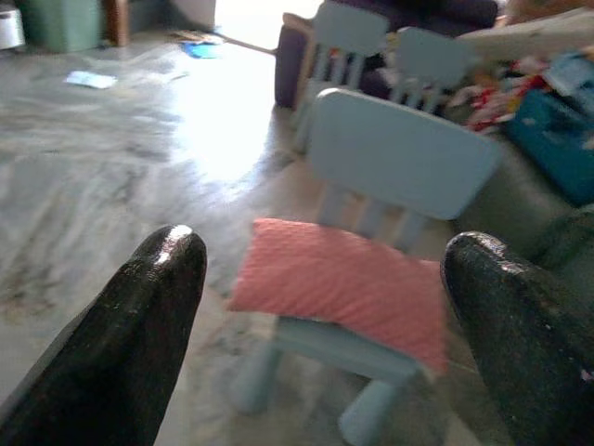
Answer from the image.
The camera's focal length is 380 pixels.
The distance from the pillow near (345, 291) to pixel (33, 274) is 81.4 cm.
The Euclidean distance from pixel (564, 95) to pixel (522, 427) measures 142.8 cm.
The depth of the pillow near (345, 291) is 68.7 cm.
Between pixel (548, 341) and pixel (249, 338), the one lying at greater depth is pixel (249, 338).
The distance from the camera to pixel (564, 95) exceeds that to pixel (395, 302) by 47.6 cm.
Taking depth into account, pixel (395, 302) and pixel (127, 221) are 87.5 cm apart.
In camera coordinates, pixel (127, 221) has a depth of 117.6 cm.
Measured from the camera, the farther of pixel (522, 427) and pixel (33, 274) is pixel (33, 274).
